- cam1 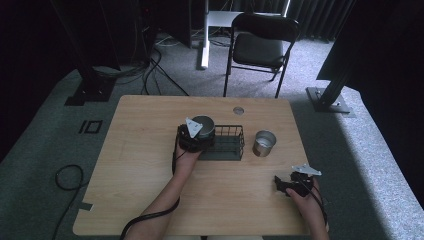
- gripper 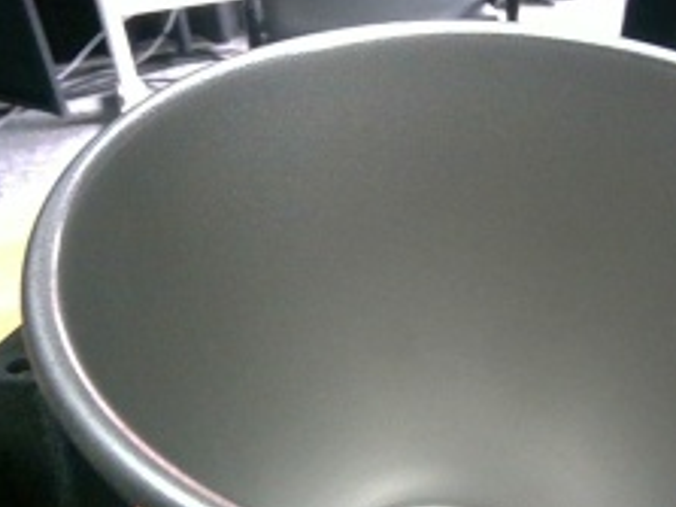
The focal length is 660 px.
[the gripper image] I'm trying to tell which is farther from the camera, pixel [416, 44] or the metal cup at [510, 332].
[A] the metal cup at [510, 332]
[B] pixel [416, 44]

A

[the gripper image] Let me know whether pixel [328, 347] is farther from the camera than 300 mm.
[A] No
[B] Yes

A

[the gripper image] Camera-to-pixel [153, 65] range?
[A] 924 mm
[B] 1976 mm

B

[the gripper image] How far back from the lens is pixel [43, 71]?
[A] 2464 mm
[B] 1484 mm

B

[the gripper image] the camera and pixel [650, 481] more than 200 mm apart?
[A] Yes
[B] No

B

